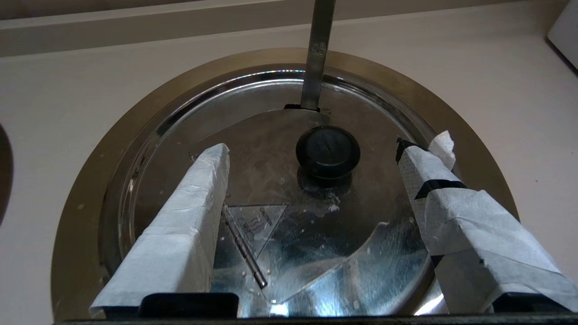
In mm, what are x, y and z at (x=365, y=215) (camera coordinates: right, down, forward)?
(50, 35, 195)

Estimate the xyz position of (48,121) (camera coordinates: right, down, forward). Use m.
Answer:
(-0.212, -0.037, 0.252)

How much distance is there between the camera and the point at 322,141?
205mm

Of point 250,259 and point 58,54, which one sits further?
point 58,54

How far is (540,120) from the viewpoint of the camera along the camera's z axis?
241mm

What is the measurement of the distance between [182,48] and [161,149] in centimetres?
12.7

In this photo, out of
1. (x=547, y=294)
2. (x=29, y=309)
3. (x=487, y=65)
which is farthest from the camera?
(x=487, y=65)

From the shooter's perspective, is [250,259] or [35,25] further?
[35,25]

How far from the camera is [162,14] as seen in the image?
0.927 feet

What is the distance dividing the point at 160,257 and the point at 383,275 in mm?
140

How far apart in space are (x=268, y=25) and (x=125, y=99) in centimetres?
16.0

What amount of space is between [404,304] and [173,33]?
0.315m

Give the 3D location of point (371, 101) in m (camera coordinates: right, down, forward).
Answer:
(0.071, -0.054, 0.254)

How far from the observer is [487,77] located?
0.267m

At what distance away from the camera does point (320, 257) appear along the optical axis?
181 mm

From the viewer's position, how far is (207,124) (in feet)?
0.795

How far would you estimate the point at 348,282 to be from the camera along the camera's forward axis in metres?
0.171

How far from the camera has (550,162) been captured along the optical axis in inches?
8.64

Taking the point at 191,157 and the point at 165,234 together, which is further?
the point at 191,157

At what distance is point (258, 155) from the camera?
0.739ft

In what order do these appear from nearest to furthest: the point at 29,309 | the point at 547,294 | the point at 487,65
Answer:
1. the point at 547,294
2. the point at 29,309
3. the point at 487,65

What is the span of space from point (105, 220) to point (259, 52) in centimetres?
19.5

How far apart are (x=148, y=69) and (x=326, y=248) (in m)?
0.239
